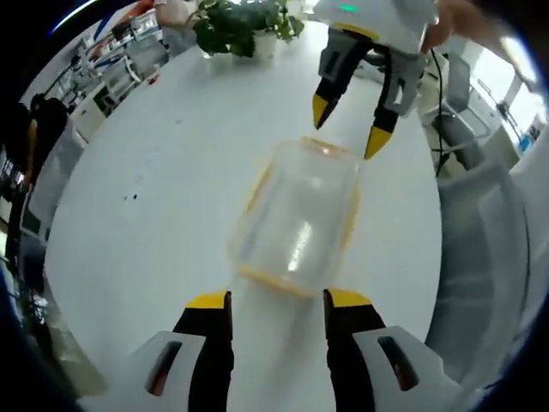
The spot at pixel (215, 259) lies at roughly 238 millimetres from the camera.
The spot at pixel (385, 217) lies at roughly 252 millimetres from the camera.
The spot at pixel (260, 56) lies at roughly 438 millimetres from the camera.
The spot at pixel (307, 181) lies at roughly 282 millimetres from the camera.
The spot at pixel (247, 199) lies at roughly 273 millimetres from the camera.
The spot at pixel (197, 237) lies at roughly 251 millimetres from the camera.
